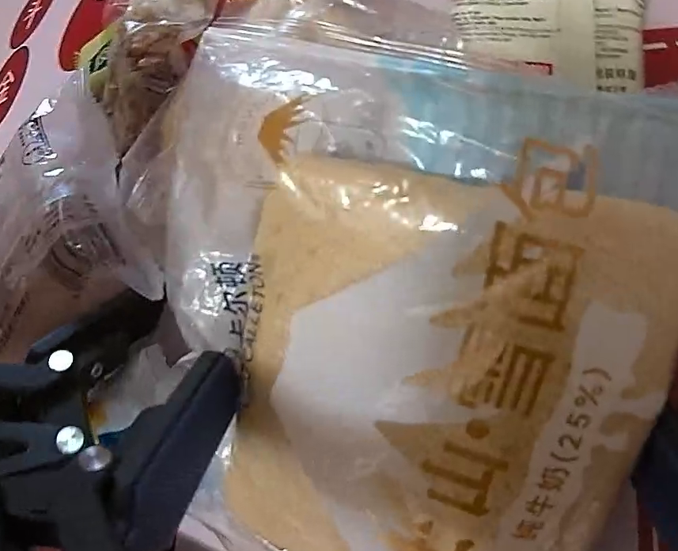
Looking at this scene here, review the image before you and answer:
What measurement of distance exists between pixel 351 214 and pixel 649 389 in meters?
0.06

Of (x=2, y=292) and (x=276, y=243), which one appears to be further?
(x=2, y=292)

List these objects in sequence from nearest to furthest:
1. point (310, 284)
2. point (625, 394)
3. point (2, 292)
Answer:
1. point (625, 394)
2. point (310, 284)
3. point (2, 292)

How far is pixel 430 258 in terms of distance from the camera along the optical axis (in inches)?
3.20

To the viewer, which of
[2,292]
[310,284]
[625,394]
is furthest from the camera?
[2,292]

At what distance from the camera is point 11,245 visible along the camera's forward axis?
119 millimetres

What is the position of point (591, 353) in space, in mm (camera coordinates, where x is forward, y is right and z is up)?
(72, 42, -14)

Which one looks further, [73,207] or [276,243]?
[73,207]

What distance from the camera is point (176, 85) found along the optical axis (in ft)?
0.44

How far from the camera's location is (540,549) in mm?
77

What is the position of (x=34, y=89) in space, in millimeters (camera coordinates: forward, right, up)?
(226, -182, 99)

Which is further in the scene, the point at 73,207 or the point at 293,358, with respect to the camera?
the point at 73,207

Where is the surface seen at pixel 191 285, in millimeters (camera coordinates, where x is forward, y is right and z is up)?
(113, -36, -3)

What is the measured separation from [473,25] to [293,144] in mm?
68

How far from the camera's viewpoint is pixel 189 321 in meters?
0.12

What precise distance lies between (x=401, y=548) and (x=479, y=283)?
5.7 cm

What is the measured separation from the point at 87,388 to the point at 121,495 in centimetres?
5.8

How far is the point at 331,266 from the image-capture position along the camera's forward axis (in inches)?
3.57

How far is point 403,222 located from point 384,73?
0.03 metres

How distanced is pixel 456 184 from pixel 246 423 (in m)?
0.07

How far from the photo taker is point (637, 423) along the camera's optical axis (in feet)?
0.24

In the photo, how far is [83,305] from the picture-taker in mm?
132

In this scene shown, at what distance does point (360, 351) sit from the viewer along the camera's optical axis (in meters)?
0.09
